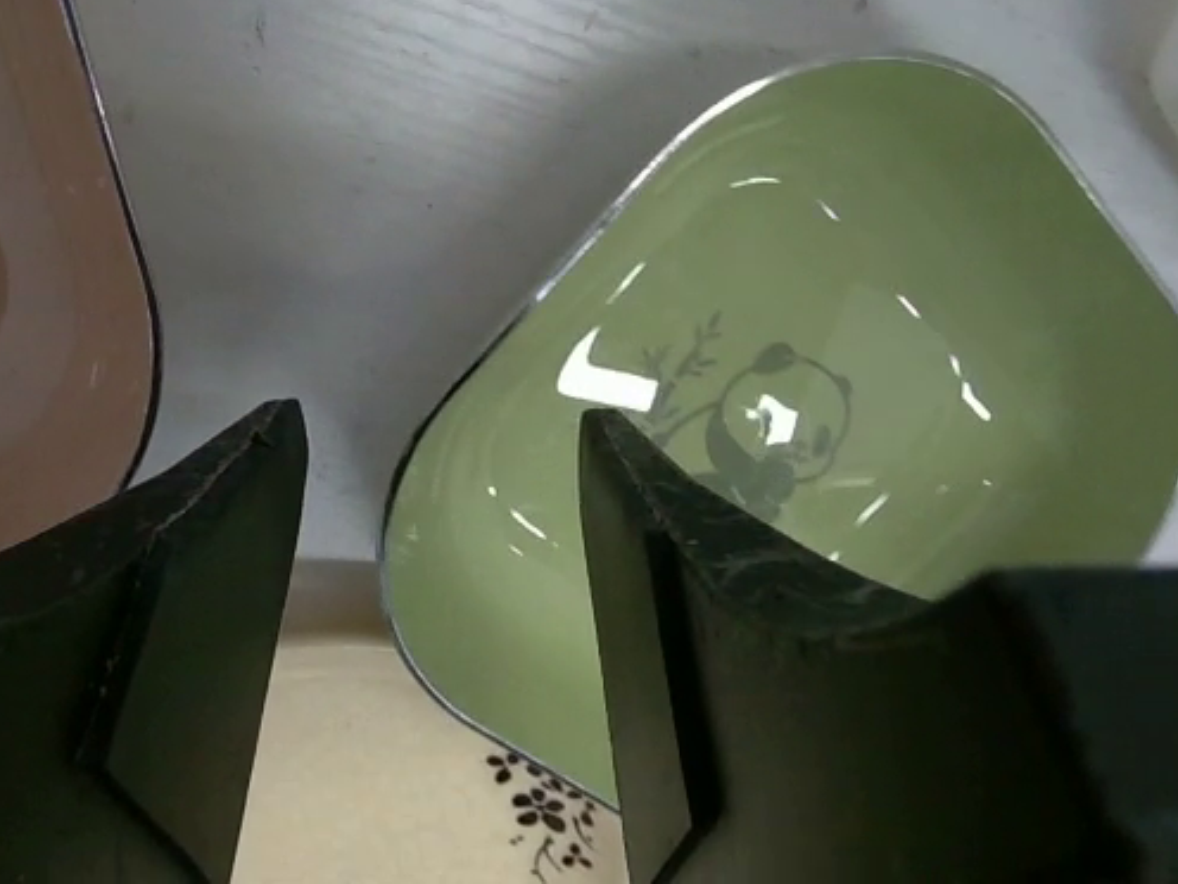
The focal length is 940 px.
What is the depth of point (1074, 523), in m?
0.20
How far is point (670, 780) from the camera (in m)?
0.08
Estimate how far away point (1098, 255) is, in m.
0.17
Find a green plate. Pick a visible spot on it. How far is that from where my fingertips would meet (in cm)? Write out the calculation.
Where the fingertips would meet: pixel (437, 427), depth ≈ 14.9 cm
Green plate: pixel (860, 300), depth ≈ 19.8 cm
Forward = object depth − fingertip depth = 19.8 − 14.9 = 4.9 cm
Right of the fingertips ≈ 8.8 cm
Down from the fingertips ≈ -2.1 cm
Straight-line distance = √(forward² + right² + down²) = √(4.9² + 8.8² + (-2.1)²) = 10.3 cm
